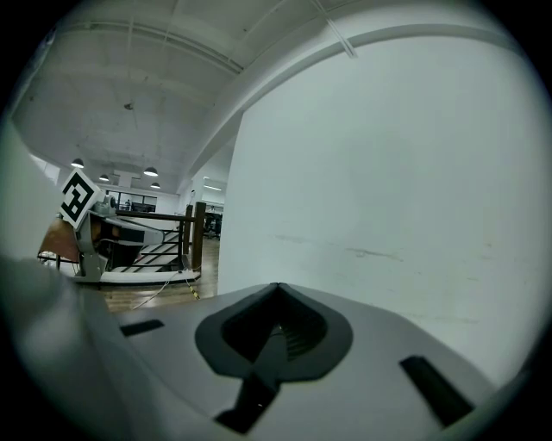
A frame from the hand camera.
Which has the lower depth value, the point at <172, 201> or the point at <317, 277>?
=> The point at <317, 277>, by the look of it.
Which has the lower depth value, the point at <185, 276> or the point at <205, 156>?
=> The point at <185, 276>, by the look of it.
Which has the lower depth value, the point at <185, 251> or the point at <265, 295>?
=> The point at <265, 295>, by the look of it.
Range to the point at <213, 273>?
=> Maybe 7.7 ft.
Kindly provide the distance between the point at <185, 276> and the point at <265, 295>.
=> Around 7.8 ft.
